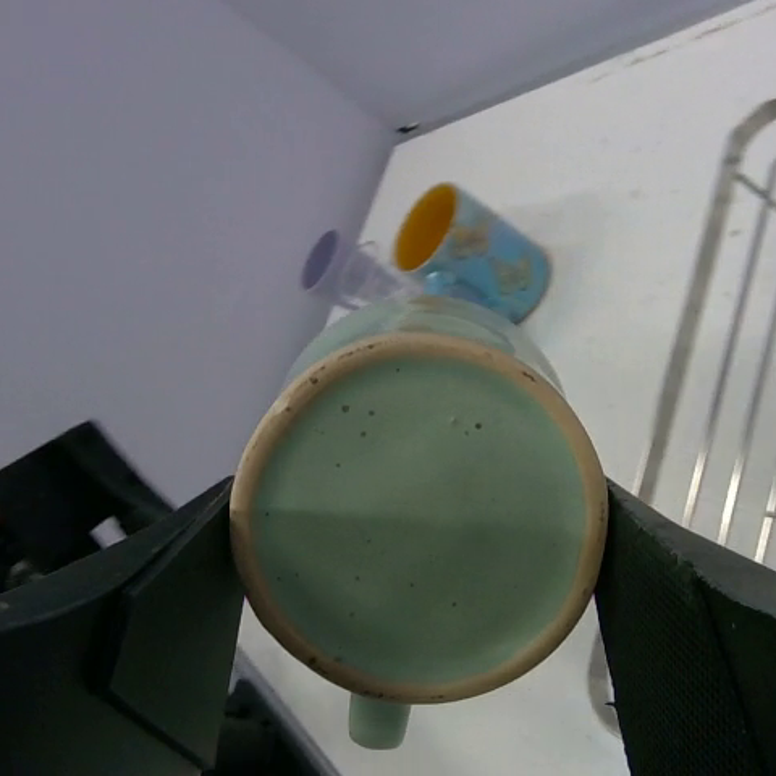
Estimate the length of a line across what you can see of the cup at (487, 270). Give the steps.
True span ≈ 13.5 cm
Edge pixels: (409, 214), (536, 306)
Span in pixels = sqrt((536 - 409)^2 + (306 - 214)^2) = 157 px
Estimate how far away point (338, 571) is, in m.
0.121
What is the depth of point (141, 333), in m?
0.780
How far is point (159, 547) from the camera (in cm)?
9.6
